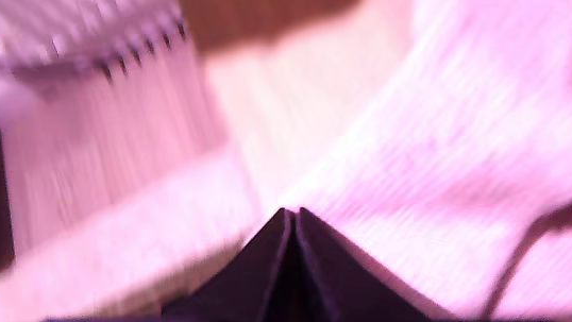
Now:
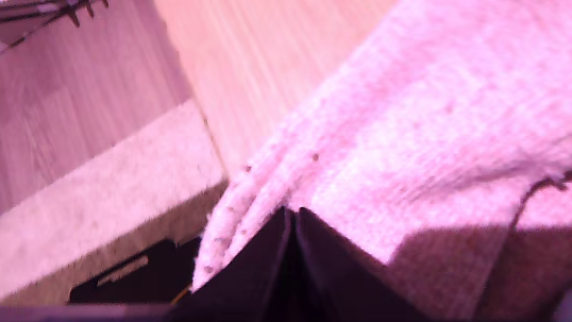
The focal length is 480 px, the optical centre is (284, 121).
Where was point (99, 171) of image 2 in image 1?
[119, 222]
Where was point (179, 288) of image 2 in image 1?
out of view
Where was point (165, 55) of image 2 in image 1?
[190, 112]
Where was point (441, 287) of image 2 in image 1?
moved
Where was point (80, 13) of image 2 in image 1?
[114, 70]
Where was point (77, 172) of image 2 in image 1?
[97, 222]
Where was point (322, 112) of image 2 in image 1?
[347, 170]
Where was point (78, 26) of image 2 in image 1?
[110, 82]
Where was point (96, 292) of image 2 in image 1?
out of view
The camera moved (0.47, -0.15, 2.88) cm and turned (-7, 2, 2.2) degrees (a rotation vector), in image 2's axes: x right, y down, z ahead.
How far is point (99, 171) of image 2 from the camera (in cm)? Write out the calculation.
In image 1: (119, 222)
Lens distortion: small
With the camera's turn undone = (119, 222) rotated by (7, -2, -2.2) degrees = (106, 169)
Disparity in x = 106 - 99 = 7 px, too small to triangulate
Estimated depth: about 106.8 cm
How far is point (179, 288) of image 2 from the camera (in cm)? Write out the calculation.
In image 1: out of view, so can't triangulate
Estimated depth: about 83.1 cm
